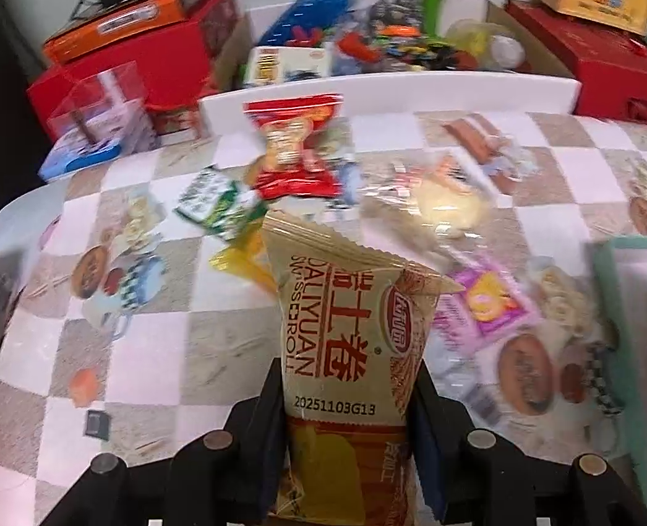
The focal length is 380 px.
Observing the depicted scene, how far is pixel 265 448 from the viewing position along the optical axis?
0.077 meters

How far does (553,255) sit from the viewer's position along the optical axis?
245mm

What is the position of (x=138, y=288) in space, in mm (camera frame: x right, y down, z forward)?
(-143, 19, 270)

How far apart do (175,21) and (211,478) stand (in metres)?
0.499

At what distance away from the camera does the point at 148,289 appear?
0.879ft

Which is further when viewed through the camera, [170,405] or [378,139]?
[378,139]

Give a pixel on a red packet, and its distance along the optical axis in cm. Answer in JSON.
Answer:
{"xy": [294, 144], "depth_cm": 25.7}

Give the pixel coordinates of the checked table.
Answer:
[37,460]

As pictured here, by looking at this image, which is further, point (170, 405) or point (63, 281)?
point (63, 281)

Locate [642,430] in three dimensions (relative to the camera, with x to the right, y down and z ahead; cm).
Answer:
(18.1, 9.6, 14.4)

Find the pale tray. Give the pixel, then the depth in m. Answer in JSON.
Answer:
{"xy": [618, 317], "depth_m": 0.192}

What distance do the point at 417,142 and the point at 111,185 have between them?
293 millimetres

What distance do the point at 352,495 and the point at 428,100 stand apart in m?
0.357

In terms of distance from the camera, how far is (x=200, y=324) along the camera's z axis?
0.247 m

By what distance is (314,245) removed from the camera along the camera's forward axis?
10.8 cm

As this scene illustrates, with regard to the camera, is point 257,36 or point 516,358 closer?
point 516,358

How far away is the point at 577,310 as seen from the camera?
8.61 inches

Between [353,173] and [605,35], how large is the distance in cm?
52.5

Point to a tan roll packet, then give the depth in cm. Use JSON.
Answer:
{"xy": [349, 361], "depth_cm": 9.2}

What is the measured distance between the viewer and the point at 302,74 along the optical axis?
0.427 m

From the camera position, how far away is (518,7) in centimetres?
45.6
